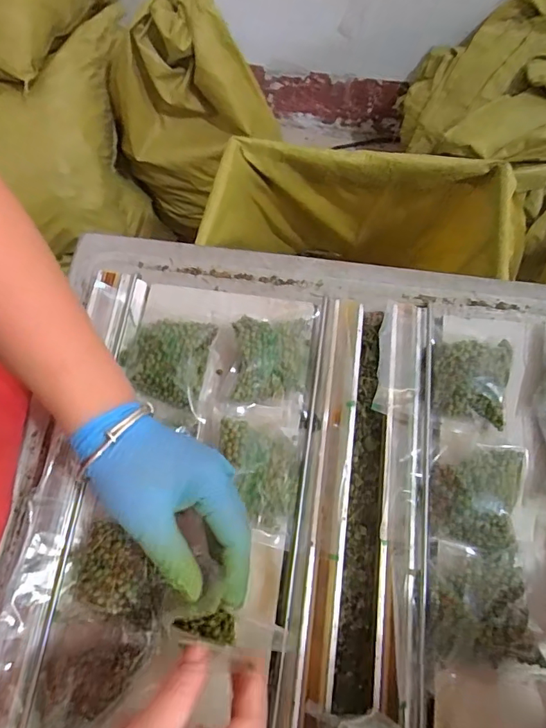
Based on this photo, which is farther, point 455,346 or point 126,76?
point 126,76

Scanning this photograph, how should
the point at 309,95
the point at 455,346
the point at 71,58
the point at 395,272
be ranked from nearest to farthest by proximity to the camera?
the point at 455,346 < the point at 395,272 < the point at 71,58 < the point at 309,95

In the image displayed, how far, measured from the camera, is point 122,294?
460 mm

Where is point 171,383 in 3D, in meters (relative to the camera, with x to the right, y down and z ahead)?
(-0.089, 0.017, 0.416)

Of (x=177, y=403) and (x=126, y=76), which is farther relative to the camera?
(x=126, y=76)

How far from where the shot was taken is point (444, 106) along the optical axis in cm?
119.3

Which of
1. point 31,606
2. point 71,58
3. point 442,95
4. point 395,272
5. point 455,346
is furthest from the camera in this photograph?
point 442,95

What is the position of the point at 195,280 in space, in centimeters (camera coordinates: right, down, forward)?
(-8.1, -8.7, 49.5)

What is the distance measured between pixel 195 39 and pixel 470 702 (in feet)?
3.511

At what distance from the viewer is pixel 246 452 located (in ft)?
1.261

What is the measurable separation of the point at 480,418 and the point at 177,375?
272 millimetres

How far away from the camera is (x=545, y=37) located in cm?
117.7

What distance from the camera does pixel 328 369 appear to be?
437mm

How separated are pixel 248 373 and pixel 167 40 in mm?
800

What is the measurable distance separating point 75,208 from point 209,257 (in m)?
0.649

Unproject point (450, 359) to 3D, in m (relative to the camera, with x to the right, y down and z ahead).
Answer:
(0.158, -0.004, 0.421)

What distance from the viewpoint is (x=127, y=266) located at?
503 millimetres

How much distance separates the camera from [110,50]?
1.016 m

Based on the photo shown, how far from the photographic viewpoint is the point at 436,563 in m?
0.378

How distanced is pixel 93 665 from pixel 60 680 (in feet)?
0.087

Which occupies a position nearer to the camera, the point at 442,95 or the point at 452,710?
the point at 452,710

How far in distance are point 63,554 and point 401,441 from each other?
29.4 cm

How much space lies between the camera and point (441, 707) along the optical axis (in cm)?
38.0
